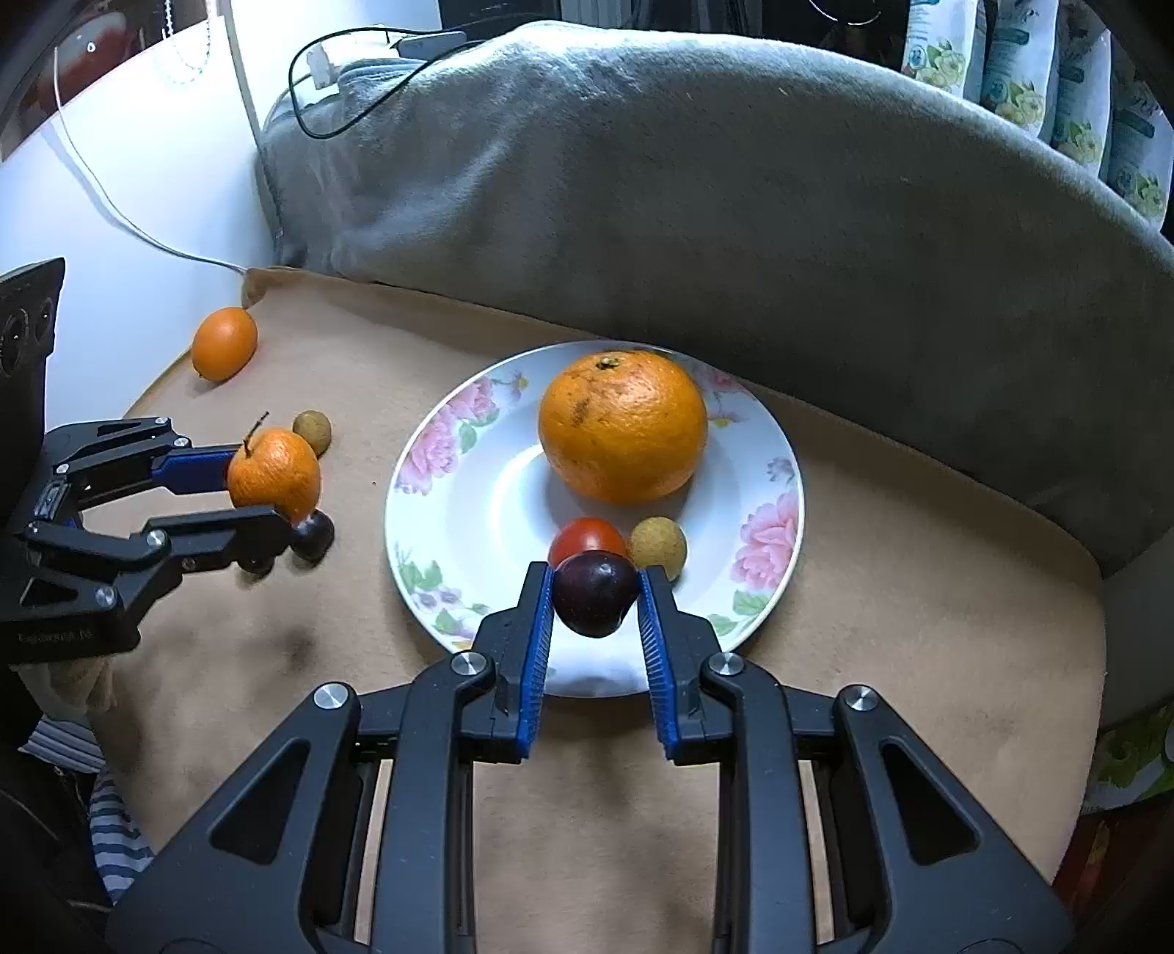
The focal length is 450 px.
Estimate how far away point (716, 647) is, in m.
0.086
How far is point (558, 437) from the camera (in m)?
0.178
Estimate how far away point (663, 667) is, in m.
0.081
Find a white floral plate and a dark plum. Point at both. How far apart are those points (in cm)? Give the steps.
White floral plate: at (478, 505), depth ≈ 20.7 cm
Dark plum: at (596, 584), depth ≈ 10.8 cm
Gap in the image plane ≈ 5.5 cm
Depth gap = 20.7 − 10.8 = 9.9 cm
Total distance = √(gap in the image plane² + depth gap²) = √(5.5² + 9.9²) = 11.3 cm
